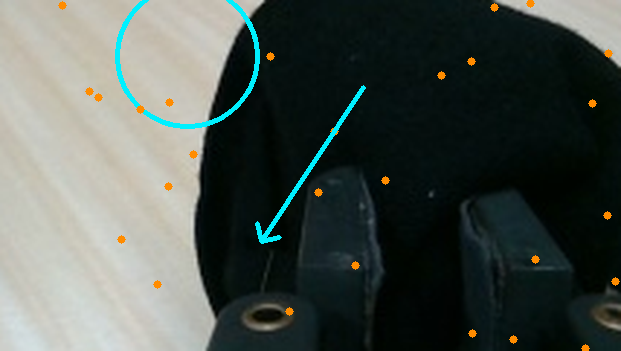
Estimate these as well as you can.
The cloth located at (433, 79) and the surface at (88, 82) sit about 0.237 meters from each other.
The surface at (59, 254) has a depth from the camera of 0.257 meters.
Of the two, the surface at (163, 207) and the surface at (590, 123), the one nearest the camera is the surface at (590, 123).
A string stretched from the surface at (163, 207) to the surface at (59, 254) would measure 0.045 meters.
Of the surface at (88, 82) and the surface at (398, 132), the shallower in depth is the surface at (398, 132).
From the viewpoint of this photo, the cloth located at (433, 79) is 0.102 meters away.
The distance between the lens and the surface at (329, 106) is 0.105 meters.
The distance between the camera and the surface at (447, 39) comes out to 0.109 meters.
